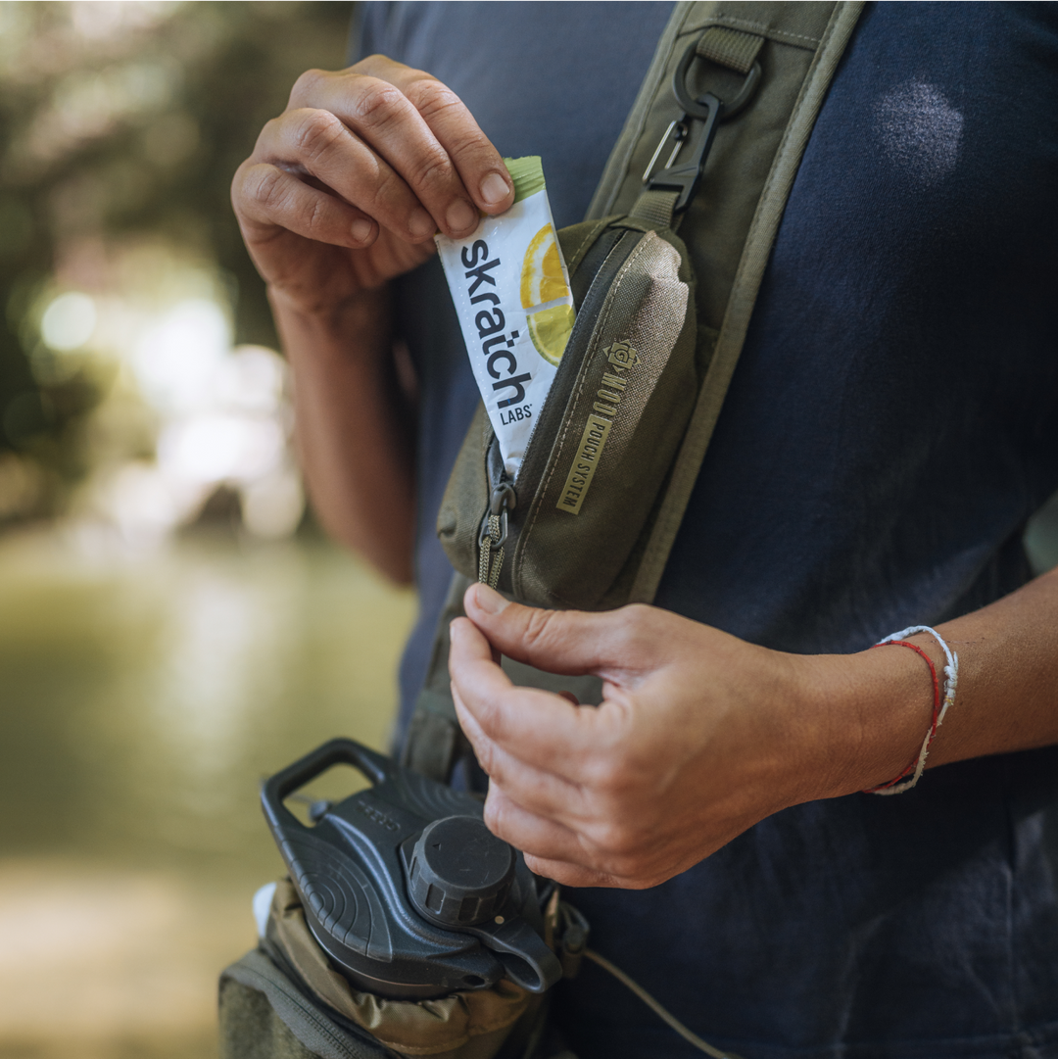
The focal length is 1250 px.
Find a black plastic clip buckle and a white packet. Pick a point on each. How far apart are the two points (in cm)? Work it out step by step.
Black plastic clip buckle: at (694, 132), depth: about 47.0 cm
White packet: at (513, 309), depth: about 45.1 cm
Gap across the image: about 9.7 cm
Depth gap = 47.0 - 45.1 = 1.9 cm
Total distance = sqrt(gap across the image^2 + depth gap^2) = sqrt(9.7^2 + 1.9^2) = 9.9 cm
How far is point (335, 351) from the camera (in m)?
0.574
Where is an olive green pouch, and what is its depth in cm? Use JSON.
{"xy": [587, 429], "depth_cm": 43.8}
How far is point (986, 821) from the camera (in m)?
0.490
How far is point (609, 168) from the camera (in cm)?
48.9
